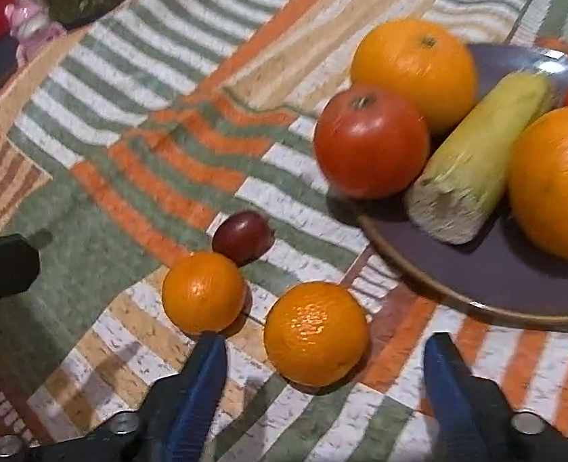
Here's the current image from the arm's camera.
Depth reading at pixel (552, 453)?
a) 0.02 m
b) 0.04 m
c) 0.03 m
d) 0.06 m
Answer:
d
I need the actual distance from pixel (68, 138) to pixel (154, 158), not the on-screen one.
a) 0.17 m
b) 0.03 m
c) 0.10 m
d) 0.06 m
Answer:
c
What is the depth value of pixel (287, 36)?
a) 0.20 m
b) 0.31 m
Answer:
b
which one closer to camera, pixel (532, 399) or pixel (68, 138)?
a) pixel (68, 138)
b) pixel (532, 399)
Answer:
b
